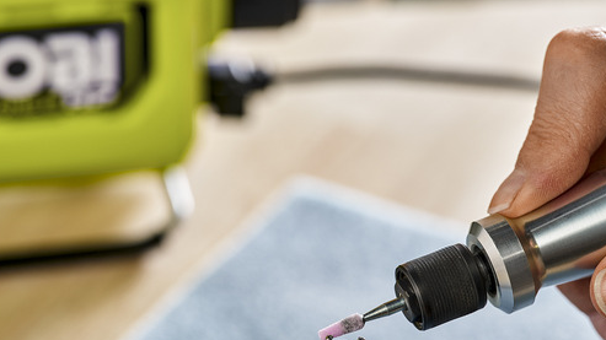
The width of the pink polishing bit at (x=362, y=319) is 0.3 centimetres.
Measured point to point, the rotary precision tool at (x=584, y=225) and the pink polishing bit at (x=362, y=319) are 4.7 centimetres apart.
The rotary precision tool at (x=584, y=225) sits 30.8 centimetres from the camera.
